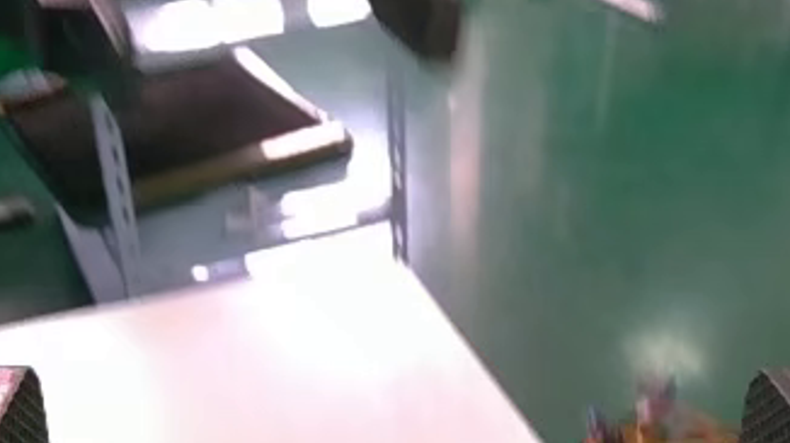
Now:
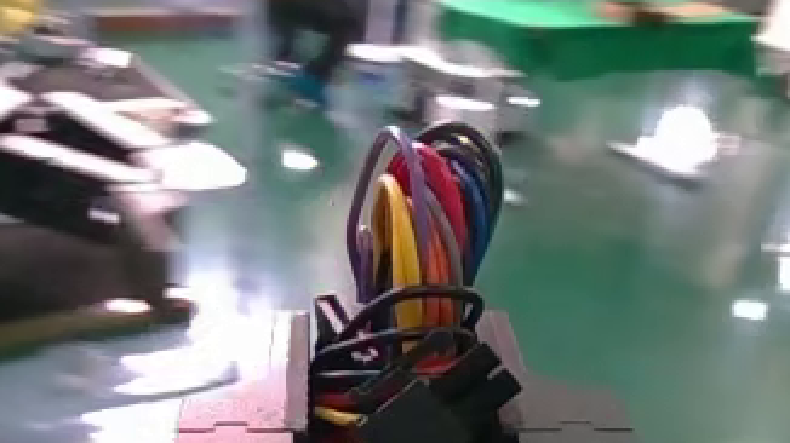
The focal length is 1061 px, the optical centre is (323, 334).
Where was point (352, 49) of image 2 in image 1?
out of view
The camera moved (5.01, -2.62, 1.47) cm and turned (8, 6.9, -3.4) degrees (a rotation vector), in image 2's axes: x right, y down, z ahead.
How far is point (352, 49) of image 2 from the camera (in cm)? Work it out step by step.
Match in image 1: out of view, so can't triangulate
Estimated depth ≈ 475.3 cm
